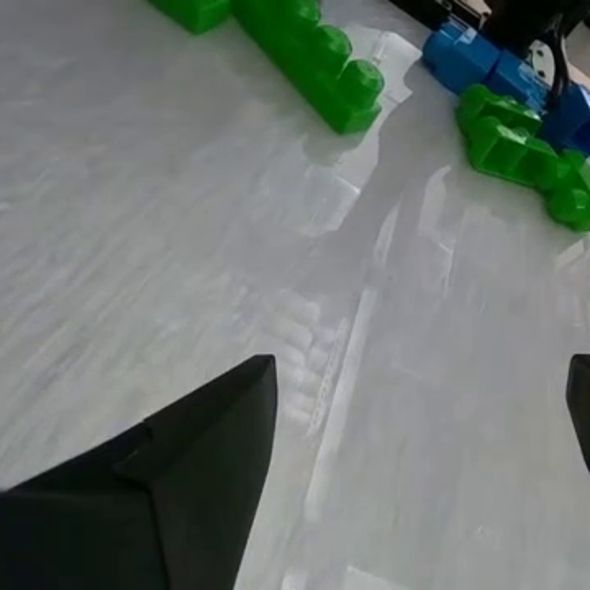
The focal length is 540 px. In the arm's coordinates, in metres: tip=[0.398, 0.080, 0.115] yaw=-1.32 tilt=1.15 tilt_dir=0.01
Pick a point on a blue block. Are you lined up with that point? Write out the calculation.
Blue block: at (459, 54)
Where the gripper would land if it went straight down: (243, 545)
Error right in the picture: about 0.109 m
Error up in the picture: about 0.400 m
Picture right, in the arm's axes = (cos(yaw), sin(yaw)) = (cos(-1.32), sin(-1.32)) = (0.248, -0.969)
Picture up, in the arm's axes = (-sin(yaw), cos(yaw)) = (0.969, 0.248)
Move = error right * picture right + error up * picture up = 0.109 * (0.248, -0.969) + 0.400 * (0.969, 0.248) = (0.415, -0.006) m
Goal = tip + move = (0.398, 0.080) + (0.415, -0.006) = (0.813, 0.074) m
Distance to move = sqrt(0.415^2 + (-0.006)^2) = 0.415 m
Lined up (within 0.02 m)? 0.415 >= 0.02, so no
